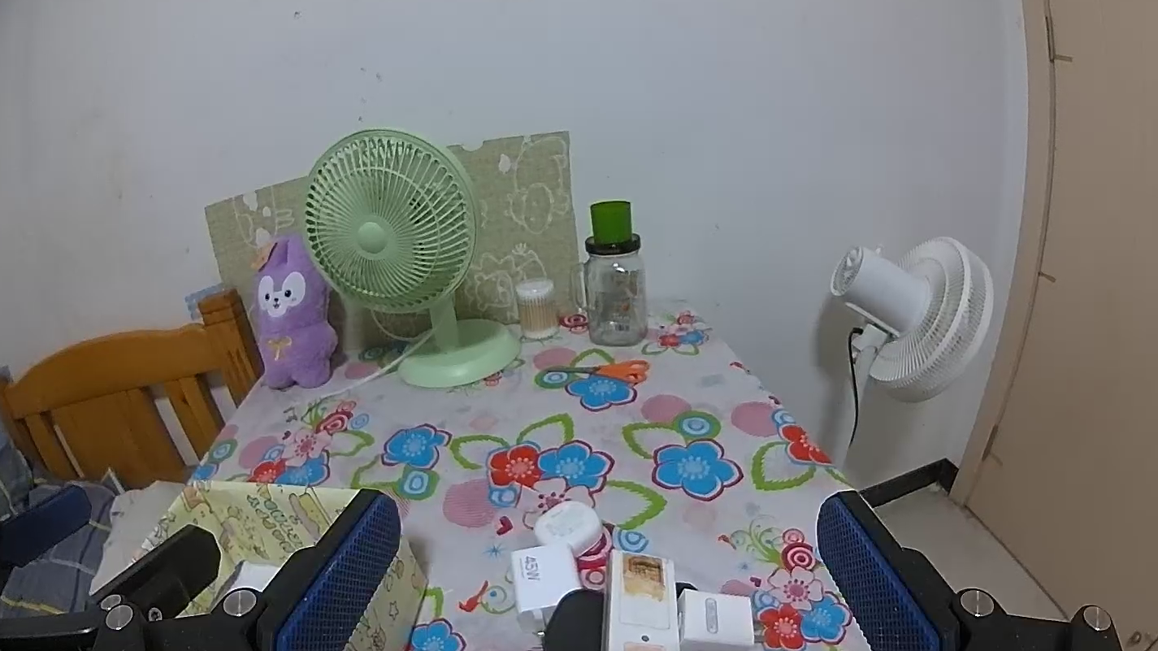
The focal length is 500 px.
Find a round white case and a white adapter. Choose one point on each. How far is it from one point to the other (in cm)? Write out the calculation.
Round white case: at (566, 527), depth ≈ 36.6 cm
White adapter: at (719, 624), depth ≈ 26.8 cm
Gap across the image ≈ 10.5 cm
Depth gap = 36.6 − 26.8 = 9.8 cm
Straight-line distance = √(gap across the image² + depth gap²) = √(10.5² + 9.8²) = 14.4 cm
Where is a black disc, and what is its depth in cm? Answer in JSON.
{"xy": [577, 632], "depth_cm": 26.9}
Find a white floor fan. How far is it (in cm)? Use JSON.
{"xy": [910, 315], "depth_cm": 70.1}
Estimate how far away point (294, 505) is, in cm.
29.8
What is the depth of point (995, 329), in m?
1.01
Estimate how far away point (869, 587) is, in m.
0.08
